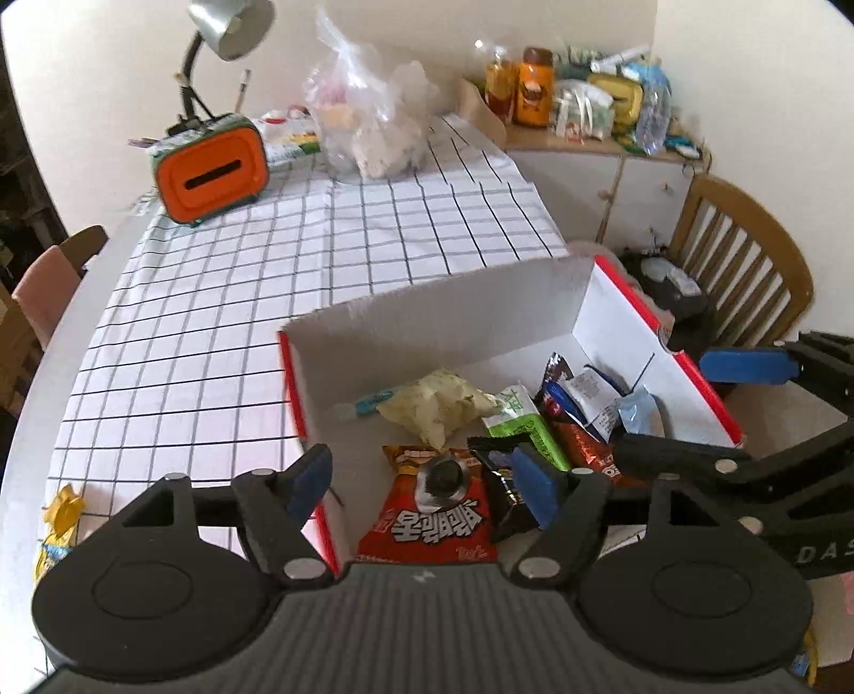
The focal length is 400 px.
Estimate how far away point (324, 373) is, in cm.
32.4
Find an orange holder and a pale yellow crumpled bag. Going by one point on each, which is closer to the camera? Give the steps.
Orange holder: at (211, 171), depth ~ 52.5 cm
Pale yellow crumpled bag: at (432, 405), depth ~ 30.4 cm
Comparison: 30.4 < 52.5
Answer: pale yellow crumpled bag
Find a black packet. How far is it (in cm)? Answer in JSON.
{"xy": [501, 496], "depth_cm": 25.8}
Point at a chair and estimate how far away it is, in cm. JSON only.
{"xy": [748, 256], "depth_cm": 70.6}
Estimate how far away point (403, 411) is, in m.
0.32
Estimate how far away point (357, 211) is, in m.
0.57
